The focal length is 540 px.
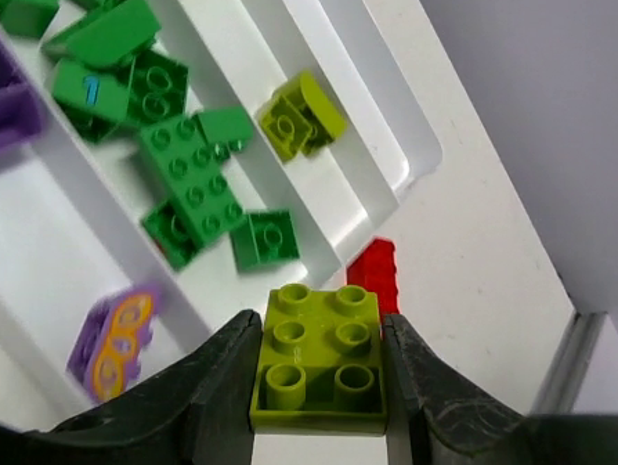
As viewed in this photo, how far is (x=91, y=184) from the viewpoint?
0.255 m

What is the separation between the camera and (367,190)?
0.402m

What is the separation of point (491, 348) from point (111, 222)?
0.360 m

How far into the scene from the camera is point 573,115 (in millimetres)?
571

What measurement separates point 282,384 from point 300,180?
25.9 centimetres

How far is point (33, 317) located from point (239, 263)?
112 mm

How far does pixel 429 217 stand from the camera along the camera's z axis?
469 millimetres

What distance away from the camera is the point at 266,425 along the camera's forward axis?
0.121m

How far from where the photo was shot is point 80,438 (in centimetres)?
6.4

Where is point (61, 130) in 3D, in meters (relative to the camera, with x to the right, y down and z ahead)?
(-0.107, -0.044, 0.244)

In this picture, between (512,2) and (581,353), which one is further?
(581,353)

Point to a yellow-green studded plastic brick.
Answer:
[321, 367]

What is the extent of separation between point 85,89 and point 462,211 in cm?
35.3

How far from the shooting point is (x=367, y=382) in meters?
0.127

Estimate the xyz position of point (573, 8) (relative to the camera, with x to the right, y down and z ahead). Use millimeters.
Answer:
(259, -219, 525)

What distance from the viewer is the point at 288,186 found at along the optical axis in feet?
1.085

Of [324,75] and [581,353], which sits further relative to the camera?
[581,353]

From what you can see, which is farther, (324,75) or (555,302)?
(555,302)
